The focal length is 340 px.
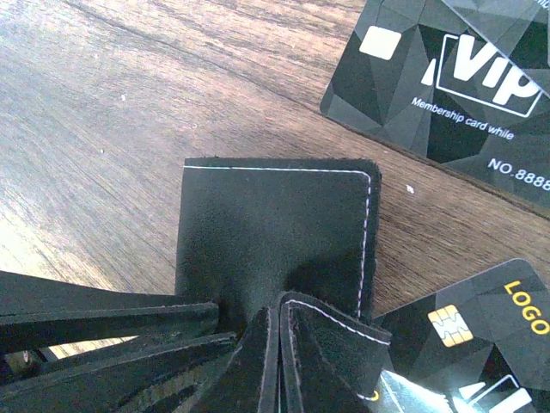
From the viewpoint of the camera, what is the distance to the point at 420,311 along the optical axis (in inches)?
4.08

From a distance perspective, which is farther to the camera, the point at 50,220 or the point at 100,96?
the point at 50,220

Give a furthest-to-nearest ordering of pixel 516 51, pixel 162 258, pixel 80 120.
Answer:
pixel 80 120, pixel 162 258, pixel 516 51

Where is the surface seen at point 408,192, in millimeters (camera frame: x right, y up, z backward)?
(42, 4, -104)

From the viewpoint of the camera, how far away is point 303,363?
6.3cm

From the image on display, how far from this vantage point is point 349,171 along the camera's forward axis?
0.310ft

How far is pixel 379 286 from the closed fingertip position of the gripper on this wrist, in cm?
3.7

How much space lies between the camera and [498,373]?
0.095 m

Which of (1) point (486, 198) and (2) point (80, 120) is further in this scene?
(2) point (80, 120)

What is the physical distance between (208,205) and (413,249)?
70 millimetres

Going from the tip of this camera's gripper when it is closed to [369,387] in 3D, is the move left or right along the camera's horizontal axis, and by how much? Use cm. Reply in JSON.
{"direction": "right", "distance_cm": 2.6}

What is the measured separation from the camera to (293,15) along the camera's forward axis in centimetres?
12.0

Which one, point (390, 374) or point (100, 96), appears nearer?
point (390, 374)

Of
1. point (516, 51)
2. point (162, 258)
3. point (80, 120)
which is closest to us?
point (516, 51)

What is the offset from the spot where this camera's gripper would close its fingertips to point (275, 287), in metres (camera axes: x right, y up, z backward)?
(-0.001, 0.009, -0.010)

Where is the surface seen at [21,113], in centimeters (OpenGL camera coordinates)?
(-15.3, 5.6, -20.1)

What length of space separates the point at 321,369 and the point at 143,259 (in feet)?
0.392

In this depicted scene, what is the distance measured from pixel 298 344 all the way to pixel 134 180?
0.395 feet

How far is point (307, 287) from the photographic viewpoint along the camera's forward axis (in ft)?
0.328

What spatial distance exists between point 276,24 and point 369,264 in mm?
92

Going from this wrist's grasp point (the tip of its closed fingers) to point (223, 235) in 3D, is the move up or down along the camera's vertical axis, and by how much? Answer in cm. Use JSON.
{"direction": "up", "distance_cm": 2.4}

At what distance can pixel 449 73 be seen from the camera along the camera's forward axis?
0.320 ft

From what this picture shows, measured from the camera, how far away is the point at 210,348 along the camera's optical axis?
0.099 metres

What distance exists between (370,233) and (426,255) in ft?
0.077

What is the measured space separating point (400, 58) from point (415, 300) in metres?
0.076

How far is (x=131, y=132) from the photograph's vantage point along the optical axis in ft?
0.520

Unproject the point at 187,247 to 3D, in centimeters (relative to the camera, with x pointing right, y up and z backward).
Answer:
(-3.2, -1.5, -12.7)
